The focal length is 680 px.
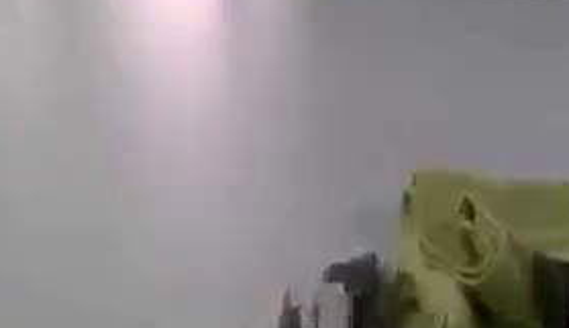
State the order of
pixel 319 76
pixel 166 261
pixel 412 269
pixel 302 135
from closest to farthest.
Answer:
pixel 412 269, pixel 166 261, pixel 302 135, pixel 319 76

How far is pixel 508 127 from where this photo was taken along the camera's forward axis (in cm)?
33.7

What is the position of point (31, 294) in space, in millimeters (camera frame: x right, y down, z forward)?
(-77, 40, 235)

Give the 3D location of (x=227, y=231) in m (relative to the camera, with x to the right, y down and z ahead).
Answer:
(-0.020, 0.025, 0.263)

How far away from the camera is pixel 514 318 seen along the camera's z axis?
204mm

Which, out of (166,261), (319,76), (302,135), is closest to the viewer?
(166,261)

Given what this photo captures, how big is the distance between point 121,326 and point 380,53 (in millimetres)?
271

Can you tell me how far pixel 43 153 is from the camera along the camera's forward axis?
1.051ft

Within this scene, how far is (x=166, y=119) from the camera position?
13.75 inches

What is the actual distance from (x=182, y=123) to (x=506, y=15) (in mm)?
308

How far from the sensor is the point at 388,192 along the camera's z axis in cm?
28.4

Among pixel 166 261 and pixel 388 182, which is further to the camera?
pixel 388 182

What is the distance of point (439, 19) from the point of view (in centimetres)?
50.9

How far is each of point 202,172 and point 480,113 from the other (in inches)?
5.95

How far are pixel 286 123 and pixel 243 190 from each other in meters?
0.068

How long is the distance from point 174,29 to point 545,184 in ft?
0.973

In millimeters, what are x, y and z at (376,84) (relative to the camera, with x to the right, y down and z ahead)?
(54, -46, 389)

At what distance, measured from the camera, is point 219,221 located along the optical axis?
26.9 cm

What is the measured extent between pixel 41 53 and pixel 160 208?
0.198 metres

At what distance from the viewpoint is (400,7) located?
0.536m

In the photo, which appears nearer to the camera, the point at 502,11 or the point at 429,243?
the point at 429,243

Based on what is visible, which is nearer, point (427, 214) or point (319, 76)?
point (427, 214)

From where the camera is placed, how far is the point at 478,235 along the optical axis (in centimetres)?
22.5
